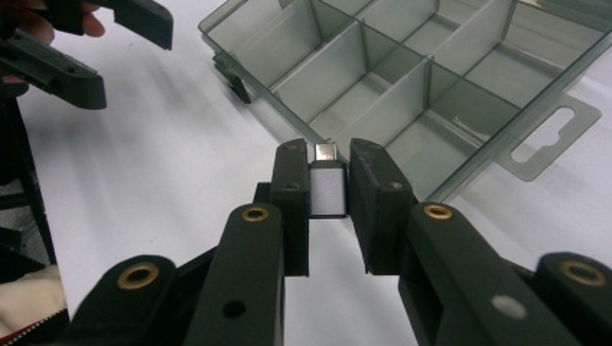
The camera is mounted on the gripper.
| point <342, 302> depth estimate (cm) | 15.2 |
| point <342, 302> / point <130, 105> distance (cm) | 24.1 |
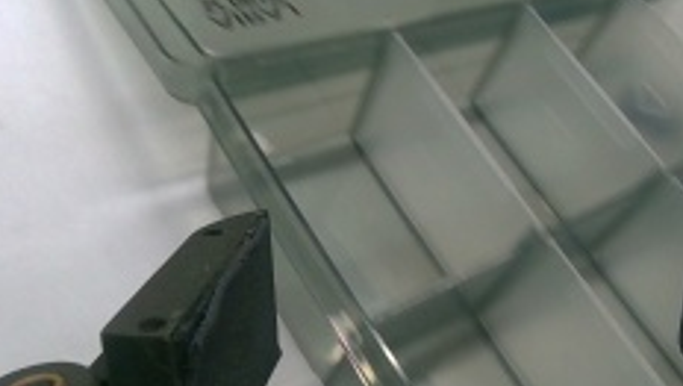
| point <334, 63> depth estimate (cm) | 16.2 |
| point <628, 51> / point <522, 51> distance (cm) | 5.0 |
